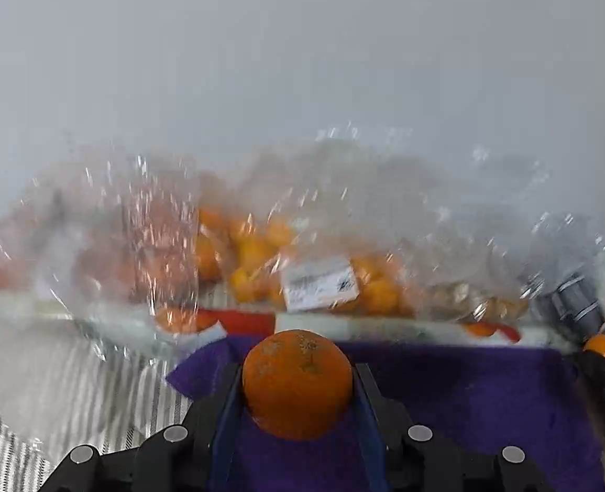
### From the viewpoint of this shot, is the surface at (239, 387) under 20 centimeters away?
Yes.

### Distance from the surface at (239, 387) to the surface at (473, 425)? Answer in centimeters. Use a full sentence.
From the surface at (473, 425) to the surface at (239, 387) it is 20.8 centimeters.

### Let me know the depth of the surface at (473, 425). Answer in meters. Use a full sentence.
The z-distance from the camera to the surface at (473, 425) is 0.199 meters.

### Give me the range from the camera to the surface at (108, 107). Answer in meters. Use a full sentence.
Relative to the camera, the surface at (108, 107) sits at a depth of 0.226 meters.

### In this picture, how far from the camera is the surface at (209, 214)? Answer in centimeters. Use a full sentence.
The camera is separated from the surface at (209, 214) by 25.9 centimeters.

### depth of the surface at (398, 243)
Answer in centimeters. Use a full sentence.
The surface at (398, 243) appears at a camera distance of 27.3 centimeters.

